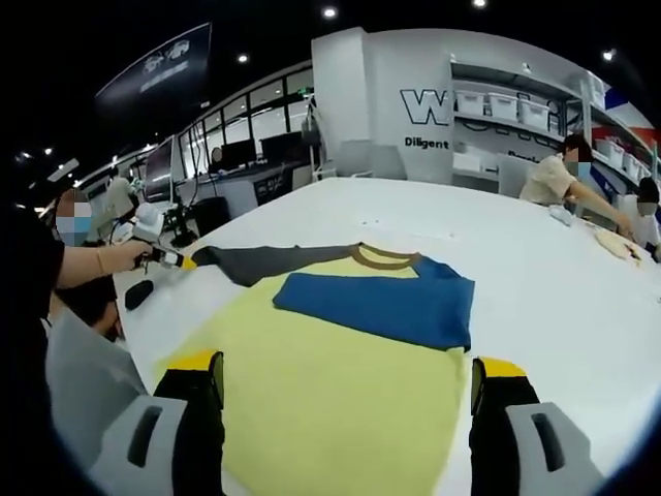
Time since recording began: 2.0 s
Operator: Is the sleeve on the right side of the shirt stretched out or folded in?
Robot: It is folded in across the front of the shirt.
Operator: At what distance from the camera does the blue sleeve located at column 382, row 302 appear (m)? A rough figure will do.
Robot: It's roughly 0.3 meters from the lens.
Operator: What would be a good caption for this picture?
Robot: A long-sleeved shirt is being folded on a big white table while people work nearby.
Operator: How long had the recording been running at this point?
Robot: It had been running for 2.0 seconds.
Operator: please estimate depth for the spot at pixel column 381, row 111
[m] A rough figure will do.
Robot: Roughly 2.2 meters from the viewpoint.
Operator: How far from the camera would you say the spot at pixel column 448, row 382 is (m)? A rough figure will do.
Robot: The spot at pixel column 448, row 382 sits about 0.2 meters away.
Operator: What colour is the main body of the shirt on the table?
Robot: Yellow-green
